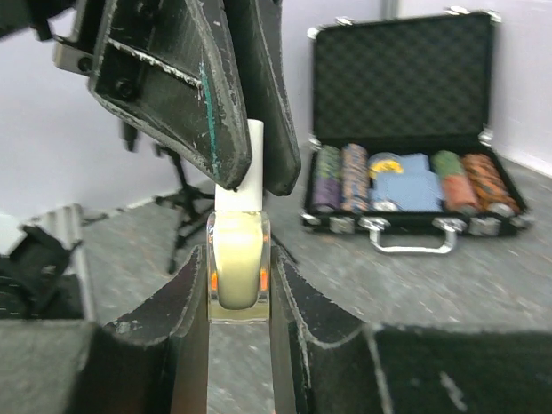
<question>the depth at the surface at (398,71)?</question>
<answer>68.5 cm.</answer>
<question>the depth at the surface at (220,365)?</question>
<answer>41.8 cm.</answer>
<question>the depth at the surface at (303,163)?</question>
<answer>75.4 cm.</answer>
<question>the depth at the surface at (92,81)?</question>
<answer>14.9 cm.</answer>
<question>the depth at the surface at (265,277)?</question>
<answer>12.1 cm.</answer>
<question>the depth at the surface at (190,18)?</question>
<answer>13.1 cm.</answer>
